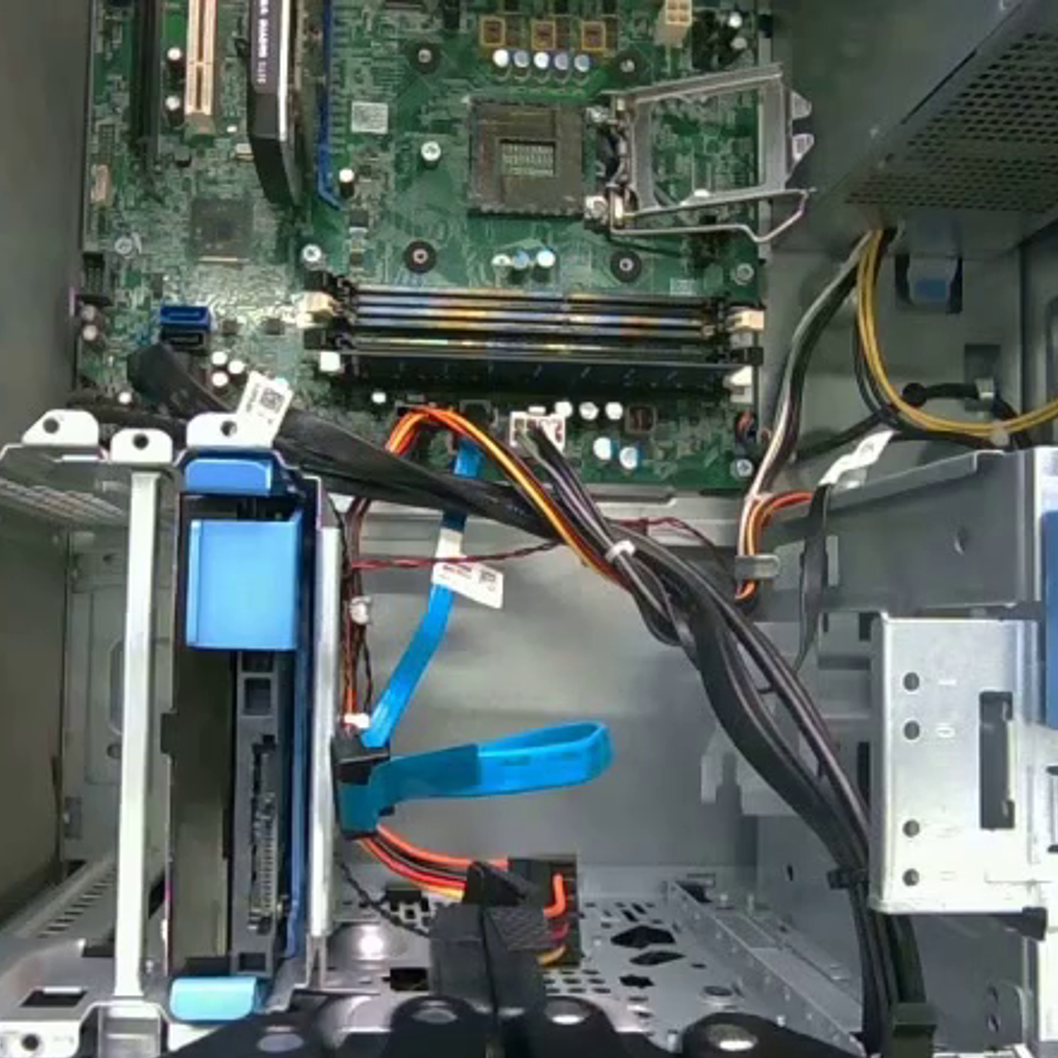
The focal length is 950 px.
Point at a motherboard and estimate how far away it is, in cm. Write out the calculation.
Position in the image: (489, 209)
Opposite edges: (86, 204), (762, 248)
Apparent span = sqrt((762 - 86)^2 + (248 - 204)^2) = 677 px
Physical span: about 24.4 cm
Distance from the camera = focal length * physical span / apparent span = 950 * 24.4 / 677 = 34.2 cm
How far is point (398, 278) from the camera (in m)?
0.340
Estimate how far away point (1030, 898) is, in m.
0.195
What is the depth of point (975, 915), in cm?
21.1
